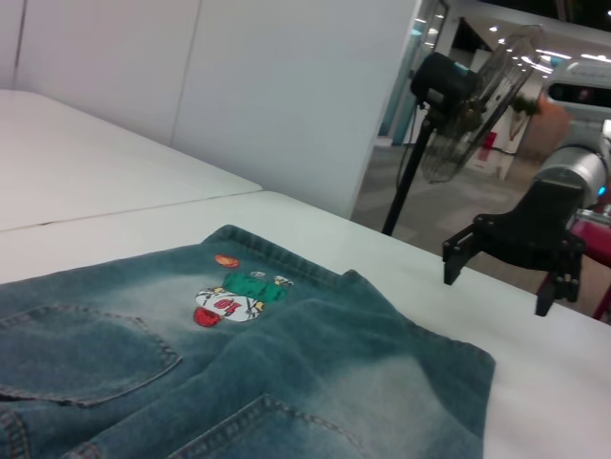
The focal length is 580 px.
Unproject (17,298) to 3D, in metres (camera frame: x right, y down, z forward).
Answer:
(-0.200, 0.048, 0.418)

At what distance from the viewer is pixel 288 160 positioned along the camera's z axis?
102.8 centimetres

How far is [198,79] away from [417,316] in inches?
26.08

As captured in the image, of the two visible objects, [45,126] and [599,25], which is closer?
[45,126]

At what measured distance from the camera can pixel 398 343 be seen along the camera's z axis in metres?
0.508

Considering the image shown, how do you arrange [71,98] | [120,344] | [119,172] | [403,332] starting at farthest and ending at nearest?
[71,98] → [119,172] → [403,332] → [120,344]

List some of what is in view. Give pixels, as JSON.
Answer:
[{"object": "standing fan", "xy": [468, 106]}]

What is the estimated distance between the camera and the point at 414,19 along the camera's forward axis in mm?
918

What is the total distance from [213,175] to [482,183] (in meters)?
3.025

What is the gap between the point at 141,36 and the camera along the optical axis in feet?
3.595

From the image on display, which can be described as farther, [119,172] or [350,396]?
[119,172]

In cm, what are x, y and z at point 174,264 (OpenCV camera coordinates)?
(-12.0, 3.1, 55.8)

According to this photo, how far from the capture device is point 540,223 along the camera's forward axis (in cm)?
53.3

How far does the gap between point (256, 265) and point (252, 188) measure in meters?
0.361

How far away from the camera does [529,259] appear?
1.738ft

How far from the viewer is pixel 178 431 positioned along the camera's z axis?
1.038ft

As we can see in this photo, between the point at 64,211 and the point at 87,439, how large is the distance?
382mm

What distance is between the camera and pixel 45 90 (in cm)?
120.7
